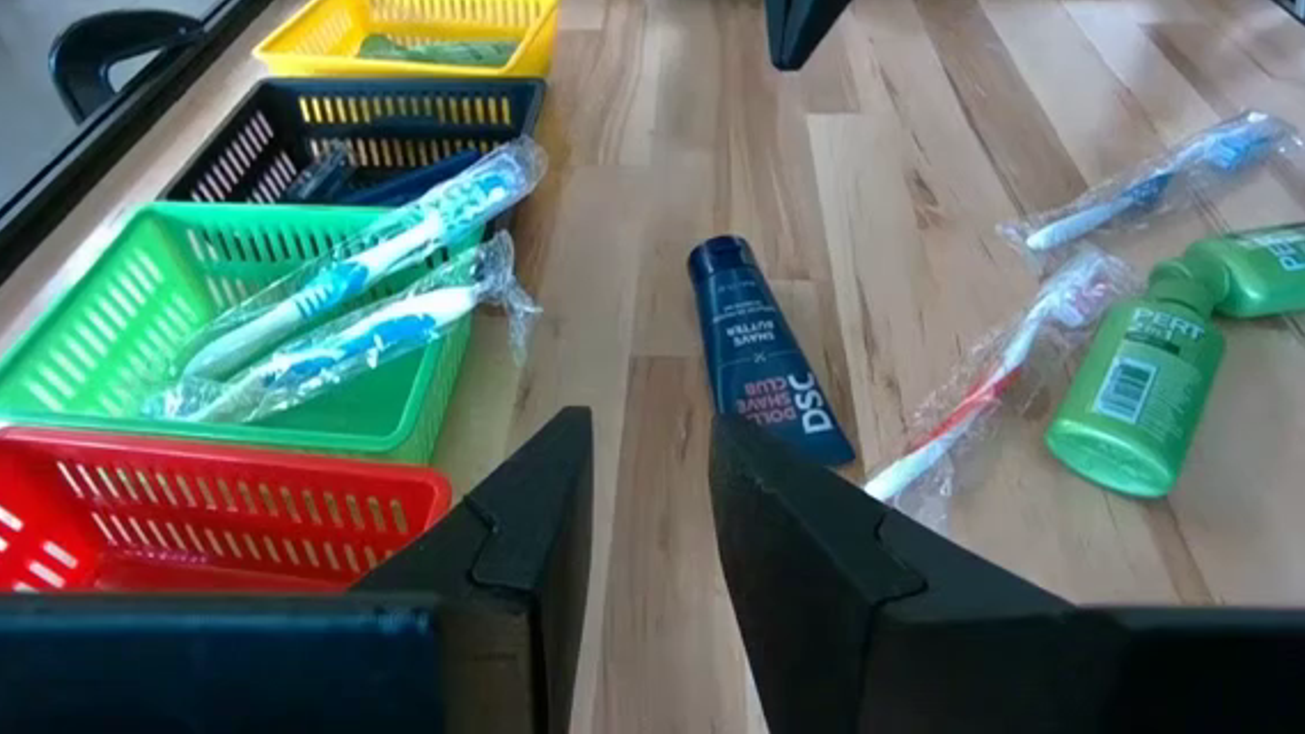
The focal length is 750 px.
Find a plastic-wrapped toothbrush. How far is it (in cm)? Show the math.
Location: (466, 202)
Edges: (183, 369), (542, 156)
Apparent size = √((542 - 183)² + (369 - 156)²) = 417 px
True size ≈ 15.9 cm
Depth = focal length × true size / apparent size = 750 × 15.9 / 417 = 28.6 cm
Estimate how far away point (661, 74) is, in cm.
47.9
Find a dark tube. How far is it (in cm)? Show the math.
Location: (767, 386)
Edges: (712, 385), (795, 342)
Apparent size = √((795 - 712)² + (385 - 342)²) = 93 px
True size ≈ 3.7 cm
Depth = focal length × true size / apparent size = 750 × 3.7 / 93 = 29.8 cm
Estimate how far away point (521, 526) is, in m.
0.070
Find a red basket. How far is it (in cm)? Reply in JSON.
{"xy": [72, 512], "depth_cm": 24.1}
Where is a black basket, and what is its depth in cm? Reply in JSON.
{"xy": [404, 122], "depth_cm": 38.9}
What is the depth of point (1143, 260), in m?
0.328
